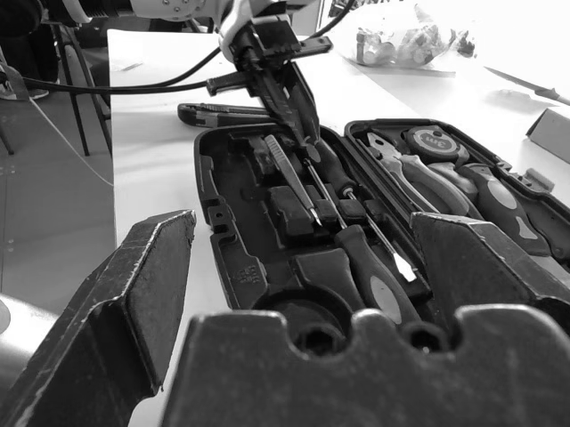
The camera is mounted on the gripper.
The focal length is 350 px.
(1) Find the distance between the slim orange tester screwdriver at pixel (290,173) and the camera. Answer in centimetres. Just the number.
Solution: 28.4
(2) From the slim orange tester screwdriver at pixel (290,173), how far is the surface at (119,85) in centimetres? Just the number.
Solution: 29.1
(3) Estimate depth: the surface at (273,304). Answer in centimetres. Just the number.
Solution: 20.3
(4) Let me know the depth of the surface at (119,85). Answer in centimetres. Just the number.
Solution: 43.8
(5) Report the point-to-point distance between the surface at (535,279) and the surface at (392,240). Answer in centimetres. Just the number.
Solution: 20.2
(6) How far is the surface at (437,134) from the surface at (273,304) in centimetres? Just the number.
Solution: 28.8
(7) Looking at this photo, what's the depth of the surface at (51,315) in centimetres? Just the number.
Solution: 38.1
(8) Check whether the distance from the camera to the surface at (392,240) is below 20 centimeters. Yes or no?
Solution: no
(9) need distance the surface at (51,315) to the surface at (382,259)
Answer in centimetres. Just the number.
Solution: 36.0
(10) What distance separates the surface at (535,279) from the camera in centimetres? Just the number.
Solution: 6.1
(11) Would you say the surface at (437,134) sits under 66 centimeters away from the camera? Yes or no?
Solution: yes
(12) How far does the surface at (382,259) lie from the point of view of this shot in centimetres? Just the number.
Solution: 24.3
